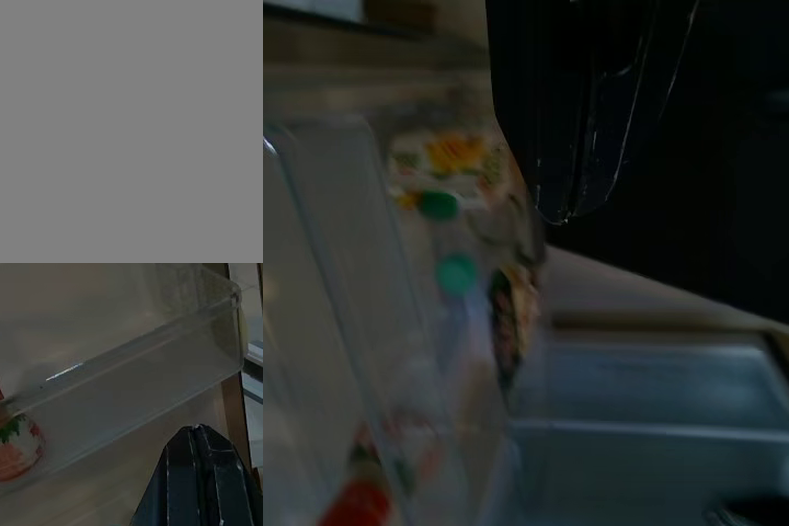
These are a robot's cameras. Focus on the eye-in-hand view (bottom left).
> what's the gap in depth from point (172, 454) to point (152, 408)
17.9 centimeters
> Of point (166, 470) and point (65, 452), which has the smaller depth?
point (166, 470)
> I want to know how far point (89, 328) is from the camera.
33.9 centimeters
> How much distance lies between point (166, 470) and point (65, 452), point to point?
17.8 centimeters
